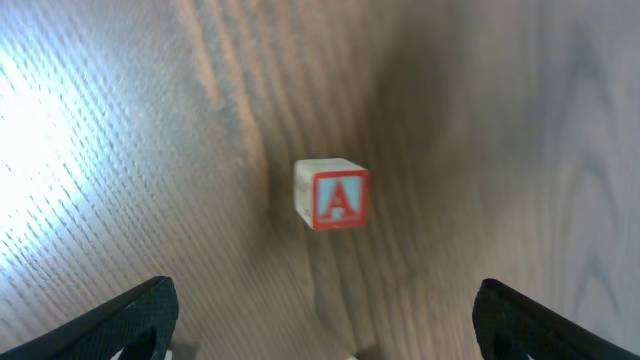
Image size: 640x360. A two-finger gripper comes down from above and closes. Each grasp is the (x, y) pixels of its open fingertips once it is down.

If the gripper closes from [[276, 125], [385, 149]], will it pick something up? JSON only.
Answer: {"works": false, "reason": "slips"}

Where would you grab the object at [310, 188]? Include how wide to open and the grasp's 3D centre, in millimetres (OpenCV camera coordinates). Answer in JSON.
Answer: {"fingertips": [[288, 248], [359, 124]], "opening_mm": 80, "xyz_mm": [1, 4, 182]}

